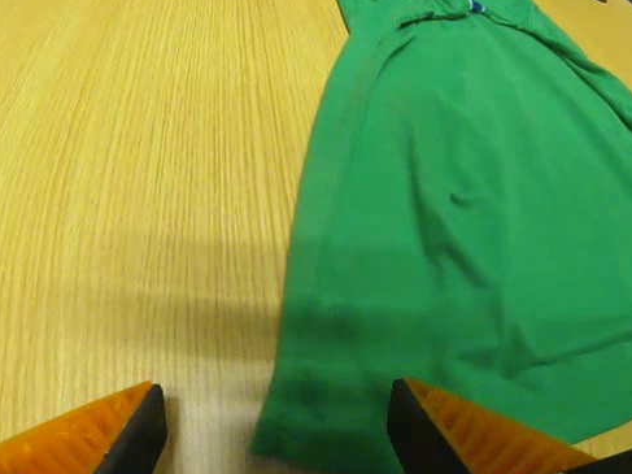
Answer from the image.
i need the depth for the spot at pixel (279, 34)
Roughly is fine.
about 24 cm
depth of the spot at pixel (443, 303)
Roughly is fine.
about 17 cm
From the camera, how far is the spot at pixel (277, 272)? Roughly is fine.
about 16 cm
How far is the spot at pixel (199, 169) from me, looking through this camera? Roughly is fine.
about 18 cm
Ranking the spot at pixel (401, 279) and the spot at pixel (362, 137) by distance from the camera, which comes out farther?
the spot at pixel (362, 137)
Find the distance between the spot at pixel (413, 100) and the camera. Roughly is fine.
about 22 cm
